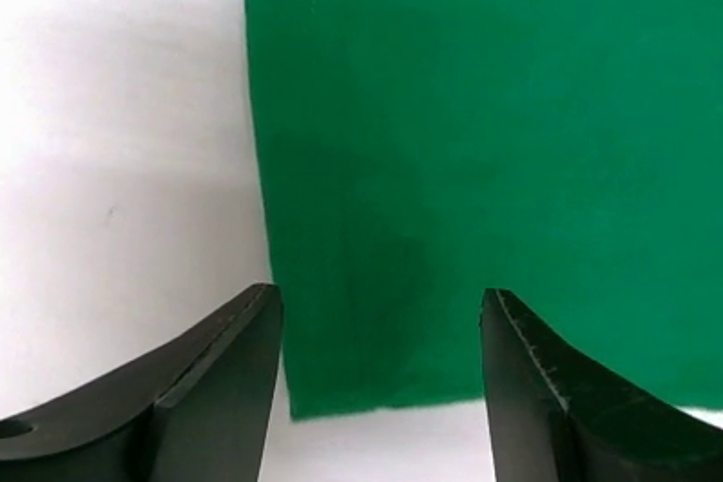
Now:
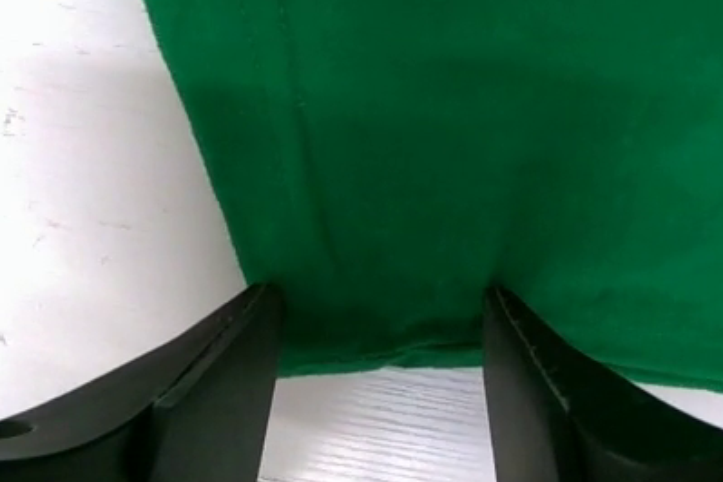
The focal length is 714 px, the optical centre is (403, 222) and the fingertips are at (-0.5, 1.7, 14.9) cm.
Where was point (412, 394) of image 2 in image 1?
[400, 440]
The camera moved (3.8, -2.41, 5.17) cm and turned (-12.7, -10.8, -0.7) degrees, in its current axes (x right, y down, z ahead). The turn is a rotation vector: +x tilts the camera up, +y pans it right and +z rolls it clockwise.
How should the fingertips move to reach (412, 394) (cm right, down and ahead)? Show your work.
Same point in image 1: (400, 440)
Lens distortion: small
Corrected for the turn = (400, 440) rotated by (12.7, 10.8, 0.7) degrees = (532, 278)
Shift in x = 532 − 412 = 120 px
Pixels from centre = 532 − 403 = 129 px
Depth = (focal length × move right − pixels from centre × move ahead) ÷ shift = (714 × 3.8 − 129 × 5.17) ÷ 120 = (2713.2 − 666.93) ÷ 120 = 2046.27 ÷ 120 = 17.1 cm
Right of the camera = (x − centre x) × depth ÷ focal length = (412 − 403) × 17.1 ÷ 714 = 0.2 cm
Down from the camera = (y − centre y) × depth ÷ focal length = (394 − 222) × 17.1 ÷ 714 = 4.1 cm
From the fingertips = (right, down, depth) − fingertips = (0.2, 4.1, 17.1) − (-0.5, 1.7, 14.9) = (0.7, 2.4, 2.2) cm
If I closed now, would that point be between the fingertips? no
